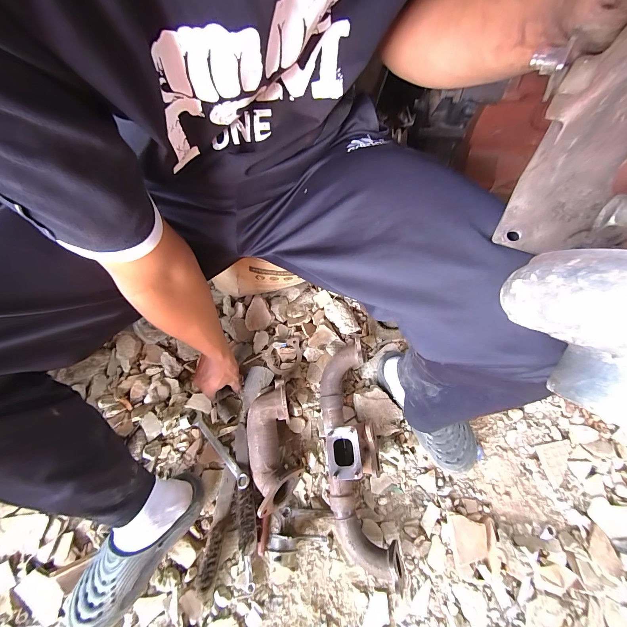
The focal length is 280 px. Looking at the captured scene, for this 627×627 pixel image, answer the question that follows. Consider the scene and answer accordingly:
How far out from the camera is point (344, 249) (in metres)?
0.30

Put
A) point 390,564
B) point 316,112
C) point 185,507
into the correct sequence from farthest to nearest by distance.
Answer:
point 185,507 → point 390,564 → point 316,112

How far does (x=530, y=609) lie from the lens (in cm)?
52.6

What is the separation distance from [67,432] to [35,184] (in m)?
0.33

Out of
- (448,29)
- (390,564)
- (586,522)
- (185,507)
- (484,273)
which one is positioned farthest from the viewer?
(586,522)

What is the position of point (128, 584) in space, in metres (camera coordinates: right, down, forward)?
(-0.308, 0.452, 0.473)

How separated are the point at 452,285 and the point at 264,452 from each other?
510mm

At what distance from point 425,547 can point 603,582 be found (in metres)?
0.33

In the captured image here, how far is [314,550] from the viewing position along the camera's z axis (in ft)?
1.86

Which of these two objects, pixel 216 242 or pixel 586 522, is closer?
pixel 216 242

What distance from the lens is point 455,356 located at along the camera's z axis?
0.24 metres

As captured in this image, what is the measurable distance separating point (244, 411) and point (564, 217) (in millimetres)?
632

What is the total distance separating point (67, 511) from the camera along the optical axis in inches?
15.46

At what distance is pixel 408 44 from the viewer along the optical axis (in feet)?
0.92

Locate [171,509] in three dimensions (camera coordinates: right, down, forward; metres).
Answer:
(-0.253, 0.349, 0.507)

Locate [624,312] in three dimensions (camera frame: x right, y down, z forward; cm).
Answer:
(9.4, 0.0, 8.6)

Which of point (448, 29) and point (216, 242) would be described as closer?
point (448, 29)

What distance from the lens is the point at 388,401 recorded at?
0.63 meters

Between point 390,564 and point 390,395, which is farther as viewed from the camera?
point 390,395

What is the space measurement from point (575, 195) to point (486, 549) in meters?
0.68

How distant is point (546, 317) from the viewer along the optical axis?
0.358 ft

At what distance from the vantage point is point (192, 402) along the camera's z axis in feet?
2.12

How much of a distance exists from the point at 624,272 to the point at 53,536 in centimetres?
85.9
